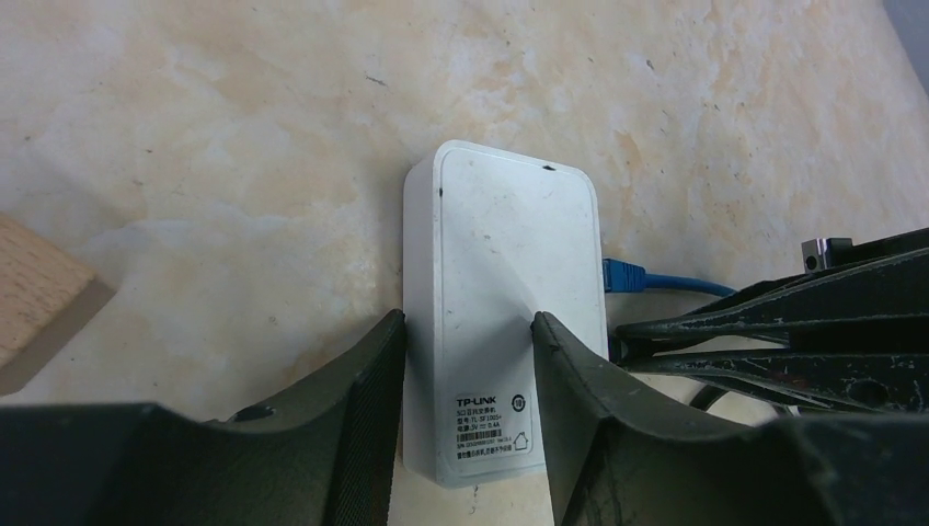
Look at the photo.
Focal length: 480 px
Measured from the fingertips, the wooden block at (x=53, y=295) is 4.0 in away.
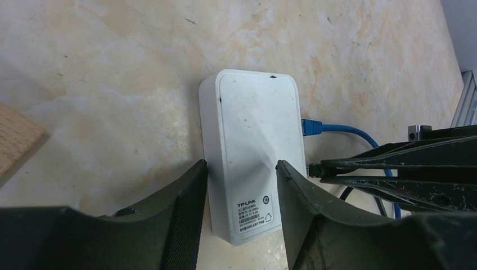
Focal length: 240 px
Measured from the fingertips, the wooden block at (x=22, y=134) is 4.0 in away.
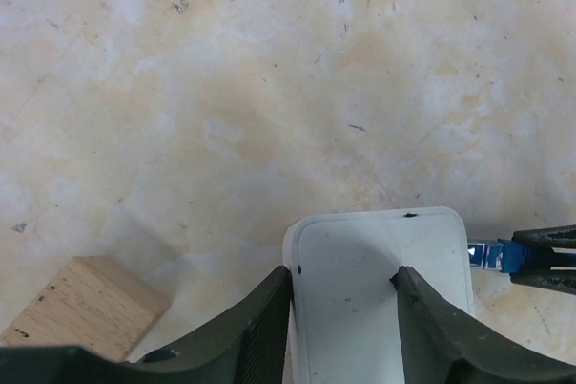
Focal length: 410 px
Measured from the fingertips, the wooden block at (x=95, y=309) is 3.1 in away.
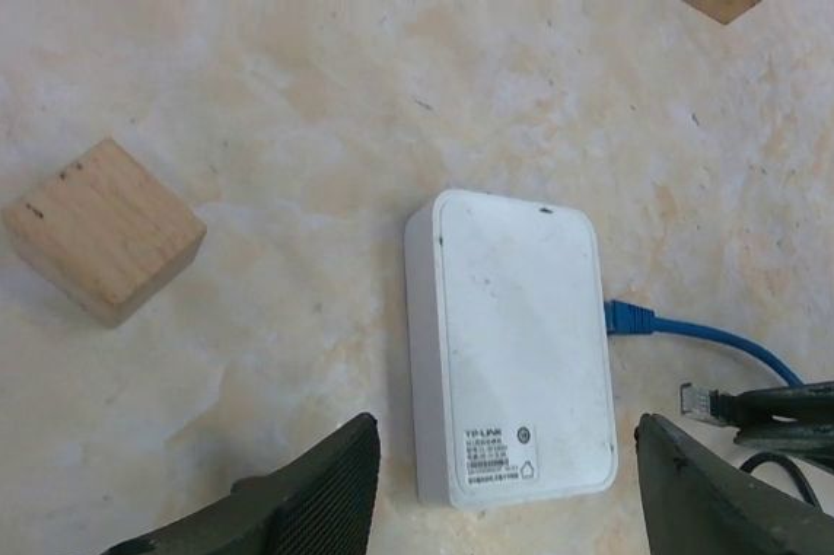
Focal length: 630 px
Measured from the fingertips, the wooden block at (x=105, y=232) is 4.1 in away.
